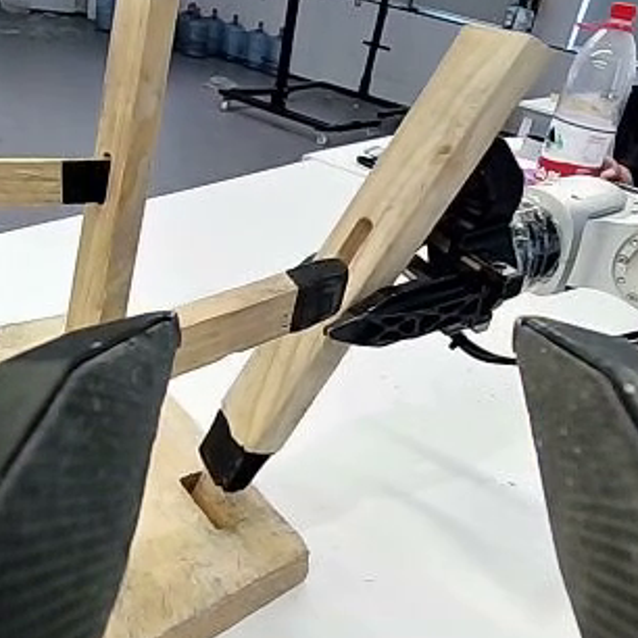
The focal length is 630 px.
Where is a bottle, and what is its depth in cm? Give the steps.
Pixel: (580, 138)
Opposite edges: (565, 86), (623, 105)
Size in pixels = √((623 − 565)² + (105 − 86)²) = 61 px
Physical size ≈ 8.1 cm
Distance from the camera = focal length × physical size ÷ size in pixels = 630 × 8.1 ÷ 61 = 83.7 cm
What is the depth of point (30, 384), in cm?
6.8
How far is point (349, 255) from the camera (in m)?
0.257
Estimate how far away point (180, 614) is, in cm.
25.7
